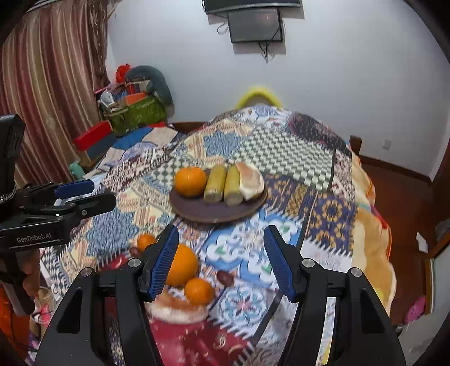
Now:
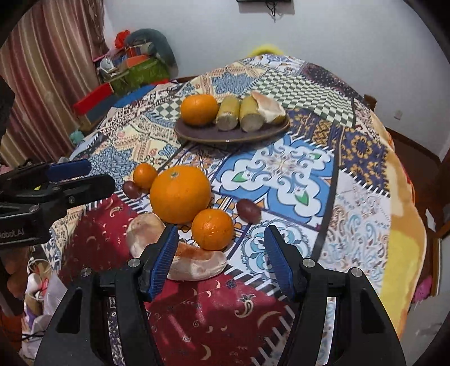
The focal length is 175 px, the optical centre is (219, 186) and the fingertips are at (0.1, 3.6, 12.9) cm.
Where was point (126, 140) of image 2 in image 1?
[128, 202]
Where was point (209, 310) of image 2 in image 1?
[196, 343]
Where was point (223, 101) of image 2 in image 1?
[212, 168]
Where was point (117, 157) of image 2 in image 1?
[121, 219]
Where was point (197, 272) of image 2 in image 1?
[188, 319]
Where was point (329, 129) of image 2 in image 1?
[303, 198]
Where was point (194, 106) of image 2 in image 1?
[186, 181]
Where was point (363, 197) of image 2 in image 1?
[324, 260]
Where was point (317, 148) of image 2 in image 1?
[288, 220]
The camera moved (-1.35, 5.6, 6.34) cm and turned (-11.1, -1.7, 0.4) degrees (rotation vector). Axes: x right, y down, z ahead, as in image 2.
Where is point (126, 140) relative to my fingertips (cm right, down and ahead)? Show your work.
In image 1: (128, 202)
Lens distortion: too large to triangulate
Depth by eye ≈ 29.0 cm
Right of the camera ≈ -17.6 cm
Down from the camera ≈ -8.8 cm
From the fingertips = (right, down, depth) - fingertips = (-17.6, -8.8, 29.0) - (0.1, 3.6, 12.9) = (-17.7, -12.4, 16.1) cm
Would the fingertips close on that exact spot? no
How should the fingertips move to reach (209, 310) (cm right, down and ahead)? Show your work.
In image 1: (196, 343)
Lens distortion: too large to triangulate
Depth by eye ≈ 11.0 cm
Right of the camera ≈ -0.8 cm
Down from the camera ≈ 9.5 cm
From the fingertips = (right, down, depth) - fingertips = (-0.8, 9.5, 11.0) - (0.1, 3.6, 12.9) = (-0.9, 5.9, -1.9) cm
Would the fingertips close on that exact spot? no
